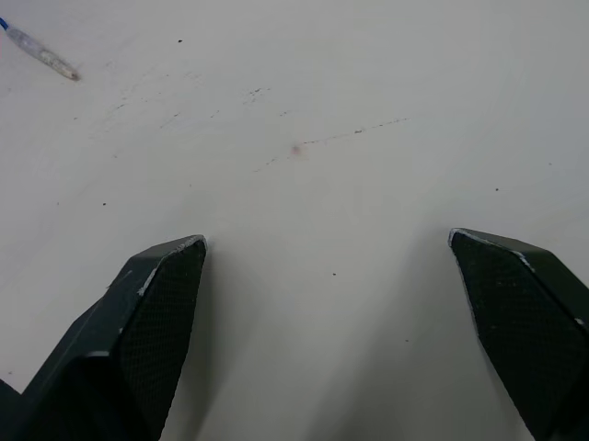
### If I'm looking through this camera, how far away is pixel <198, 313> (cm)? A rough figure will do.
approx. 10 cm

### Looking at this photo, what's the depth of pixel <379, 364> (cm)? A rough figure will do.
approx. 9 cm

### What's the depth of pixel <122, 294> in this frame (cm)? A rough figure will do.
approx. 6 cm

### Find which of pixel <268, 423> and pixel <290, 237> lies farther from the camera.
pixel <290, 237>

